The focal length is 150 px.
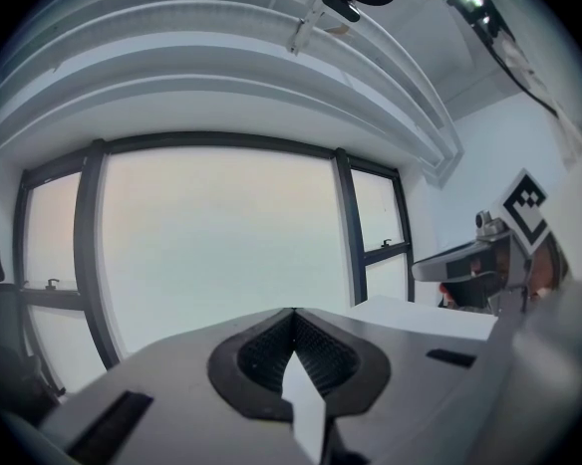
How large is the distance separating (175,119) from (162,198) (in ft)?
1.416

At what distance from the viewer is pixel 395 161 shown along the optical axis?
4.265ft

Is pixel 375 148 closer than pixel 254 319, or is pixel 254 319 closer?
pixel 254 319

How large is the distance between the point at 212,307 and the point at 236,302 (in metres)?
0.130

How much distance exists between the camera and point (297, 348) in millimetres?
98

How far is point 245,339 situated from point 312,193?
3.387ft

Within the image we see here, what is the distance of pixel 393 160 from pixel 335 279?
1.328m

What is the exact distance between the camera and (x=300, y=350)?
9.4 centimetres

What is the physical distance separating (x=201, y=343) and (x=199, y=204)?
0.834m

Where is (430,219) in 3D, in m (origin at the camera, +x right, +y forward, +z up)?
(1.450, 1.234, 0.135)

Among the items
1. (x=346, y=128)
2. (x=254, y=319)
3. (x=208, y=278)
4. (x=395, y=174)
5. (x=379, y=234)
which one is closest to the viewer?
(x=254, y=319)

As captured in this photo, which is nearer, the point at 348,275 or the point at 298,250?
the point at 298,250

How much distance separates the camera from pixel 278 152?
0.962 meters

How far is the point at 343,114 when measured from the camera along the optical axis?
2.584 ft

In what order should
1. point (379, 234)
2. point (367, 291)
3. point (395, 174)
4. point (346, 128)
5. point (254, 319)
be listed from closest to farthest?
1. point (254, 319)
2. point (346, 128)
3. point (367, 291)
4. point (379, 234)
5. point (395, 174)

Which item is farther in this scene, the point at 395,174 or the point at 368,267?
the point at 395,174

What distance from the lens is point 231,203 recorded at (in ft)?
2.626

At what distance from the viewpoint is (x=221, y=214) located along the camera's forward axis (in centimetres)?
77.2

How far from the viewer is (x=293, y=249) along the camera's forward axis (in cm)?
91.5

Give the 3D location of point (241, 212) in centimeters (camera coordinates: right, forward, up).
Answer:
(-27.8, 81.8, 11.2)

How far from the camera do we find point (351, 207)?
1.066 metres

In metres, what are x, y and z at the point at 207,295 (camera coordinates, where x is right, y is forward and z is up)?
(-0.431, 0.688, -0.326)

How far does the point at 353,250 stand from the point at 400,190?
105.2 cm
